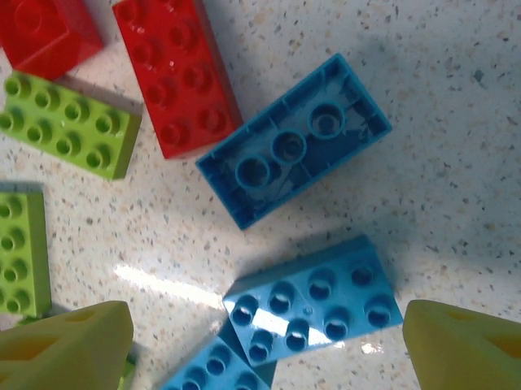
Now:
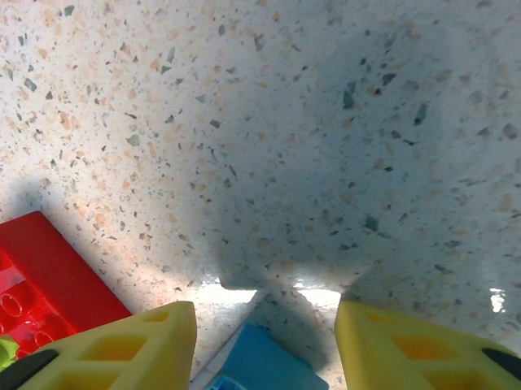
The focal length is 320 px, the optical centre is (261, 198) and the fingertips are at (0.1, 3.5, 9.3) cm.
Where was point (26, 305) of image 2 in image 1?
[186, 45]
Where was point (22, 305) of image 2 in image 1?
[184, 43]
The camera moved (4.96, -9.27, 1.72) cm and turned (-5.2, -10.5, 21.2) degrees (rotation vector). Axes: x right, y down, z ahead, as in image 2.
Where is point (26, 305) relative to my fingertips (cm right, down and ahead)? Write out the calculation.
Match in image 1: (186, 45)
Lens distortion: small
Corrected for the turn = (186, 45) rotated by (5.2, 10.5, -21.2) degrees = (188, 43)
Disparity in y = 43 - 305 = -262 px
Pixels from centre = 43 - 198 = -155 px
Depth = (focal length * move down - pixels from centre * move ahead) / disparity = (320 * (-9.27) - (-155) * 1.72) / (-262) = (-2966.4 - (-266.6)) / (-262) = -2699.8 / (-262) = 10.3 cm
Right of the camera = (x - centre x) * depth / focal length = (26 - 261) * 10.3 / 320 = -7.6 cm
Down from the camera = (y - centre y) * depth / focal length = (305 - 198) * 10.3 / 320 = 3.4 cm
Offset = (right, down, depth) - fingertips = (-7.6, 3.4, 10.3) - (0.1, 3.5, 9.3) = (-7.7, -0.1, 1.0) cm
Would closing now pinch that exact spot? no
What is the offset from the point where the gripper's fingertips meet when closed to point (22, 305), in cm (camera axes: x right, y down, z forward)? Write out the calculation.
Match in image 1: (184, 43)
Lens distortion: small
Corrected for the turn = (184, 43) rotated by (5.2, 10.5, -21.2) degrees = (185, 42)
Disparity in y = 42 - 305 = -263 px
Pixels from centre = 42 - 198 = -156 px
Depth = (focal length * move down - pixels from centre * move ahead) / disparity = (320 * (-9.27) - (-156) * 1.72) / (-263) = (-2966.4 - (-268.32)) / (-263) = -2698.08 / (-263) = 10.3 cm
Right of the camera = (x - centre x) * depth / focal length = (22 - 261) * 10.3 / 320 = -7.7 cm
Down from the camera = (y - centre y) * depth / focal length = (305 - 198) * 10.3 / 320 = 3.4 cm
Offset = (right, down, depth) - fingertips = (-7.7, 3.4, 10.3) - (0.1, 3.5, 9.3) = (-7.8, -0.1, 1.0) cm
Would closing now pinch that exact spot? no
